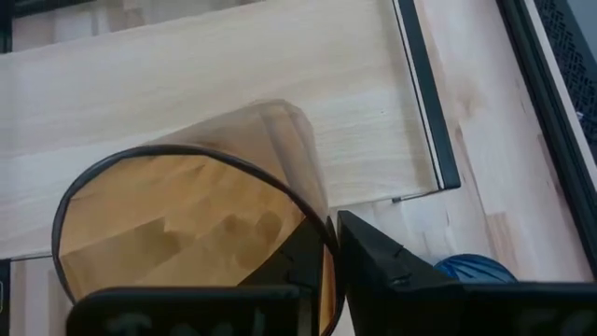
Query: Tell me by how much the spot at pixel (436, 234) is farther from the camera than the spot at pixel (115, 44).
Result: Around 8.2 cm deeper.
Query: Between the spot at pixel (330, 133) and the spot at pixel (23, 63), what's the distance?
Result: That's roughly 29.9 cm.
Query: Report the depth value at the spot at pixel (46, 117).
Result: Depth: 27.4 cm.
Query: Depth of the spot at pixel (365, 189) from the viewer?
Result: The spot at pixel (365, 189) sits about 23.9 cm away.
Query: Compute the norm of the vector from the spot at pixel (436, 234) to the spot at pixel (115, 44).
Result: About 40.1 cm.
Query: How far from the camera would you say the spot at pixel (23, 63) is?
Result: It's roughly 28.6 cm from the lens.
